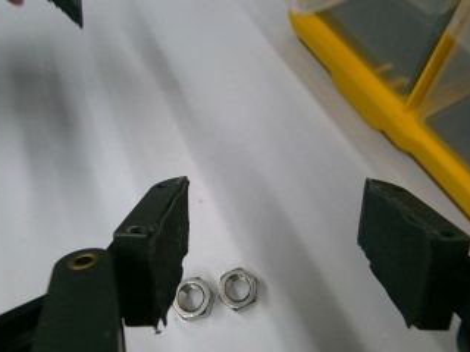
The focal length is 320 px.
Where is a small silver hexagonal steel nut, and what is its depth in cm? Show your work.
Pixel: (238, 304)
Endpoints: (238, 269), (238, 311)
Apparent span = 311 - 269 = 42 px
Actual span ~ 2.3 cm
Depth = focal length * actual span / apparent span = 320 * 2.3 / 42 = 17.5 cm
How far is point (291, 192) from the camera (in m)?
0.22
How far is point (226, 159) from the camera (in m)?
0.23
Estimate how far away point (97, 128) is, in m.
0.26
